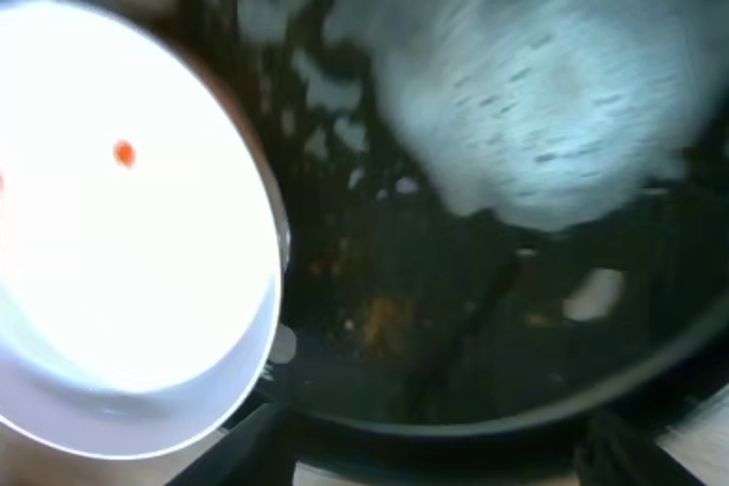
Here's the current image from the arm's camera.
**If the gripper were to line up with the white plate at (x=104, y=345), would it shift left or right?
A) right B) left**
B)

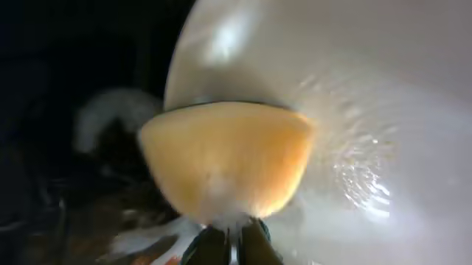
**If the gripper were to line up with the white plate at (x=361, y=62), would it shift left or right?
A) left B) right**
B)

